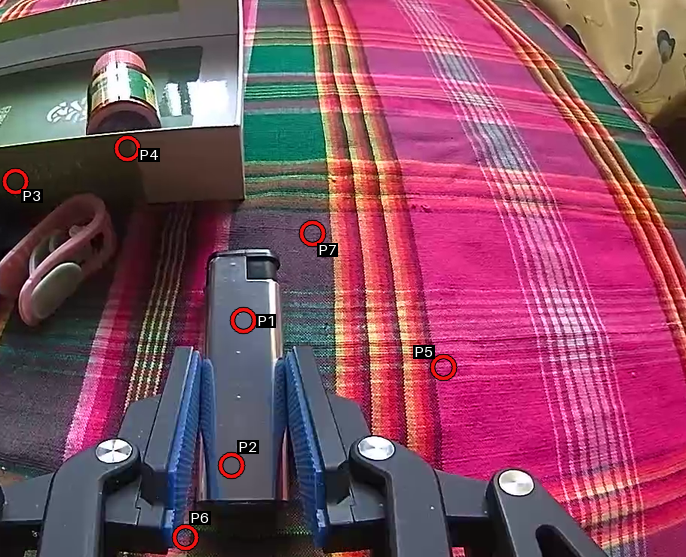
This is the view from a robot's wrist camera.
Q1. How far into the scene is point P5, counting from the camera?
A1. 14.2 cm

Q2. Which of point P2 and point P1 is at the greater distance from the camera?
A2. point P1

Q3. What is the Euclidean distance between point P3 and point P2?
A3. 13.5 cm

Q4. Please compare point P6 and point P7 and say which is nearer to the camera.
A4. point P6

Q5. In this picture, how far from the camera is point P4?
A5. 14.3 cm

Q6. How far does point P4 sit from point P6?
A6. 12.6 cm

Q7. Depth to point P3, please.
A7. 14.3 cm

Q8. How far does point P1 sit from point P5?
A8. 6.3 cm

